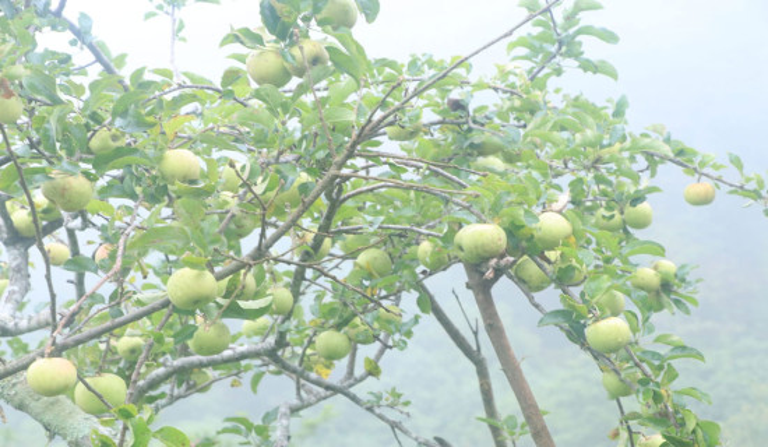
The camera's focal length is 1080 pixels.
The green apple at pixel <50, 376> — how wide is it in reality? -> It's about 0.06 metres across.
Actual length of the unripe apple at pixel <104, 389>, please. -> Probably 0.08 metres.
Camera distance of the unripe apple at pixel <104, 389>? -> I'd say 1.61 metres.
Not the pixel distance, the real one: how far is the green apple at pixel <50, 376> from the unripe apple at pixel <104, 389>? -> It's about 0.24 metres.
